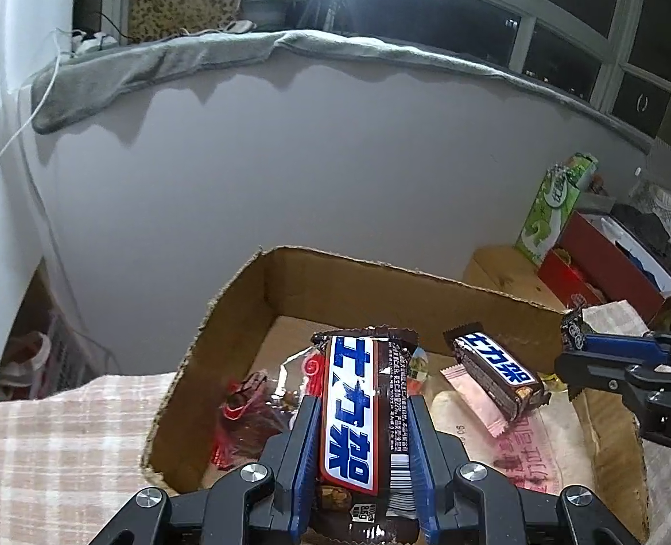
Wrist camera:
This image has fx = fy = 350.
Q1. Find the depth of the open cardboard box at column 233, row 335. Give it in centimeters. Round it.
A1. Roughly 21 cm

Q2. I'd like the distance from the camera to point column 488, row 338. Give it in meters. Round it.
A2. Roughly 0.20 m

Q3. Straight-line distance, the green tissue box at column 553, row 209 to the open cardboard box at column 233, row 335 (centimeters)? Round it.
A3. Roughly 83 cm

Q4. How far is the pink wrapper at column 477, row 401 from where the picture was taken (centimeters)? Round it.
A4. Roughly 17 cm

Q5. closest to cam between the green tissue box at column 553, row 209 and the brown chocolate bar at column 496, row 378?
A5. The brown chocolate bar

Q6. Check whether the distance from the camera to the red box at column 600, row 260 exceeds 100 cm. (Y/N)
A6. N

